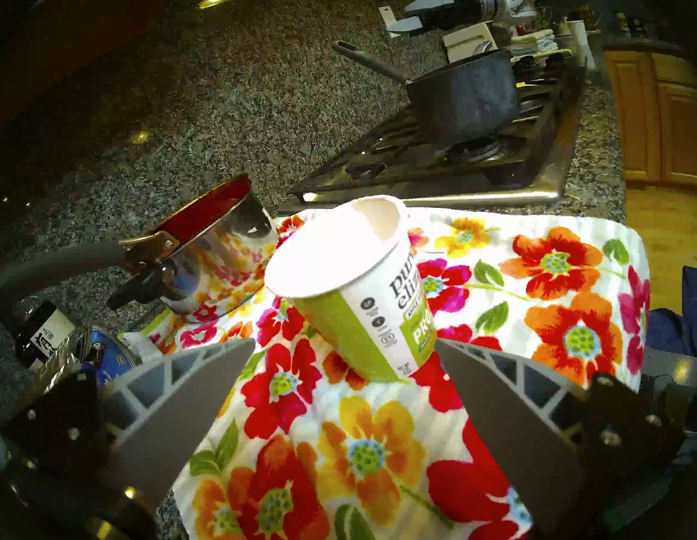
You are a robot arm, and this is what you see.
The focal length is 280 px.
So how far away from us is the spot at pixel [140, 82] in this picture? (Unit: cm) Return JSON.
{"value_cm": 42.0}

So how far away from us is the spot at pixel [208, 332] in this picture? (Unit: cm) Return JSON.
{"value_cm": 32.1}

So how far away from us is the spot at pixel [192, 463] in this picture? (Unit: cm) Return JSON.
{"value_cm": 16.9}

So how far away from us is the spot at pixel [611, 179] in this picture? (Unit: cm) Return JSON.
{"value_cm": 22.2}

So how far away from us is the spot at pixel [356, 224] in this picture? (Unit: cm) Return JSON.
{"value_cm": 18.0}

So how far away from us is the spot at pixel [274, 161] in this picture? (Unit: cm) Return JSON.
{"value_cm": 63.4}

